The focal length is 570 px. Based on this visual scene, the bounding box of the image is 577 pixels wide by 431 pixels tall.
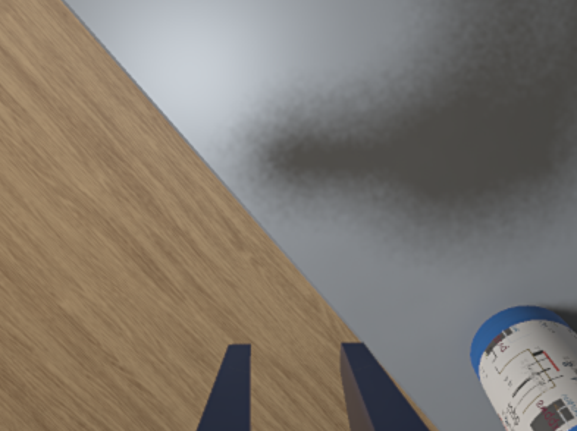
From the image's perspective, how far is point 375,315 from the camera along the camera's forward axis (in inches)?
12.21

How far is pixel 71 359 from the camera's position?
1402 millimetres

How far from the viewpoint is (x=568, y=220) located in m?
0.293

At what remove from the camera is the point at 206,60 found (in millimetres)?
262

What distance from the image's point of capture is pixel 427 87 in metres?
0.268

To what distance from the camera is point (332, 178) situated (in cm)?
28.3

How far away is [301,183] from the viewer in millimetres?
284

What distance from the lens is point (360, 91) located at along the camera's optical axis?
268 millimetres

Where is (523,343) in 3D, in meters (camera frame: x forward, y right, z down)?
(0.282, 0.112, 0.061)

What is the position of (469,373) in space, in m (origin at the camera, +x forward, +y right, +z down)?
(0.323, 0.099, 0.086)

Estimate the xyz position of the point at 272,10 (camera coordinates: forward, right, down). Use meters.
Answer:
(0.254, -0.007, -0.094)

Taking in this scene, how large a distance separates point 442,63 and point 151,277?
115.4cm

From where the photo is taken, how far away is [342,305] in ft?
1.010
